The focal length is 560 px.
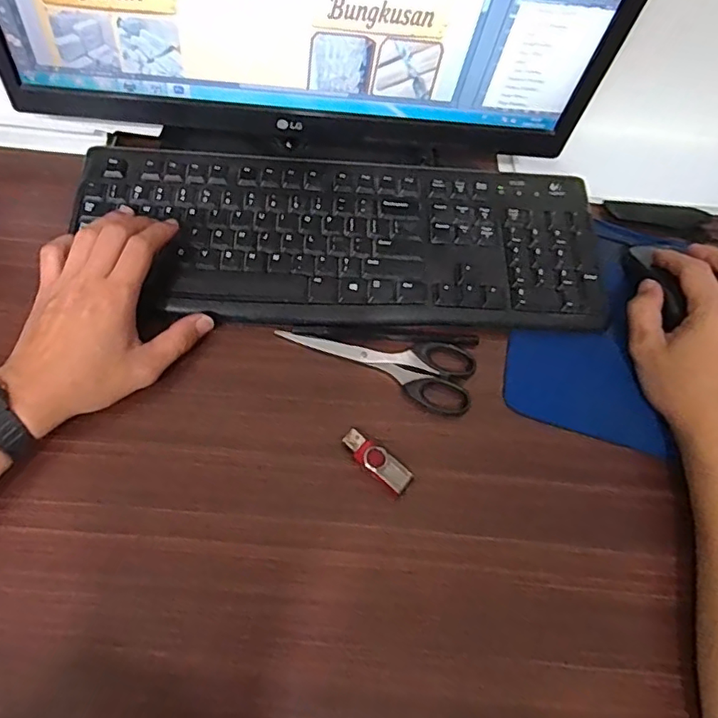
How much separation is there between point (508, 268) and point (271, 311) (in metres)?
0.200

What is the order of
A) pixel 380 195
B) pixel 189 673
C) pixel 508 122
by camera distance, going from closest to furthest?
pixel 189 673 → pixel 508 122 → pixel 380 195

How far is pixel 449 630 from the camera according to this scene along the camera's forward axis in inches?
14.67

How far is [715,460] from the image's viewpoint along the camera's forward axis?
1.300 ft

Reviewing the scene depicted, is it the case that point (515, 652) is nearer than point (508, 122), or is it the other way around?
point (515, 652)

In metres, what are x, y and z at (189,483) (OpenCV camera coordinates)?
(-0.121, 0.086, 0.387)

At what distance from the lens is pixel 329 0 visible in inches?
13.56

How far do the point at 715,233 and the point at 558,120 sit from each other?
0.761 feet

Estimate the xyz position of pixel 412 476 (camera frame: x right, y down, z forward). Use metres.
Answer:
(0.034, 0.079, 0.401)

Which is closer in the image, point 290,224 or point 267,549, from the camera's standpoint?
point 267,549

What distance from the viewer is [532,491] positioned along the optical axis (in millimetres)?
415

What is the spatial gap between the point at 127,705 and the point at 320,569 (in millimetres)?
134

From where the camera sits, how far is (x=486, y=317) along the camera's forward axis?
18.17 inches

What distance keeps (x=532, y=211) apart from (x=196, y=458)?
1.135 feet

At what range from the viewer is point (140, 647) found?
0.339 m

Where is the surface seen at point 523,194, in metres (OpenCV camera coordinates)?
(0.142, -0.147, 0.499)

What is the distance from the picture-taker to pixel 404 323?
0.447 metres

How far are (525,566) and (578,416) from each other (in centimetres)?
12.1

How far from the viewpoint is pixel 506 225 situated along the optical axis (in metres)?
0.485

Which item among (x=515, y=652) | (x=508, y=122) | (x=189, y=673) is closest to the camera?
(x=189, y=673)

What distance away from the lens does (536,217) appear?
1.615 ft

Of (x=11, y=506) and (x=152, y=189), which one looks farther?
(x=152, y=189)

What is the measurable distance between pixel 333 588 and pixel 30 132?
457mm
